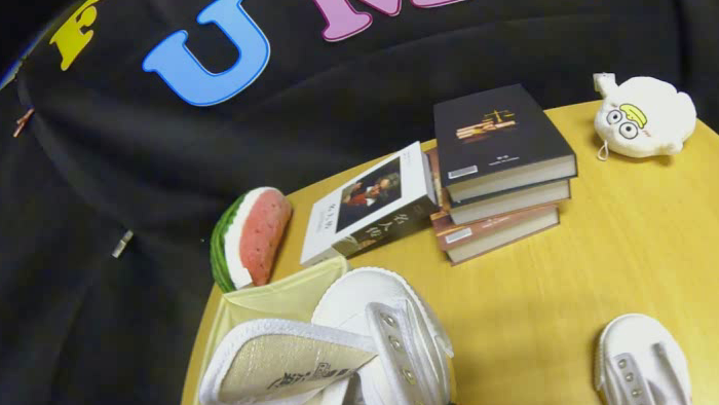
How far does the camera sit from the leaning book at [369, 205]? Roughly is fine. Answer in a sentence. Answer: The leaning book at [369, 205] has a depth from the camera of 54 centimetres.
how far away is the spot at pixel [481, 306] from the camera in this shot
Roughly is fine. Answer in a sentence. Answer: The spot at pixel [481, 306] appears at a camera distance of 37 centimetres.
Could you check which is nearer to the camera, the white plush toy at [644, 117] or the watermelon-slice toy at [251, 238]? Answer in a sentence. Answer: Between the white plush toy at [644, 117] and the watermelon-slice toy at [251, 238], the one that comes first in depth is the white plush toy.
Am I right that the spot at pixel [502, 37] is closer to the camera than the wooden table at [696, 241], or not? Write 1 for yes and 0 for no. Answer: 0
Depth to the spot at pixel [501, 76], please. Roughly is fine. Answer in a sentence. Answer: The depth of the spot at pixel [501, 76] is 71 centimetres.
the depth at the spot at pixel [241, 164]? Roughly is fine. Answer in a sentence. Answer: Seen from the camera, the spot at pixel [241, 164] lies at a depth of 94 centimetres.
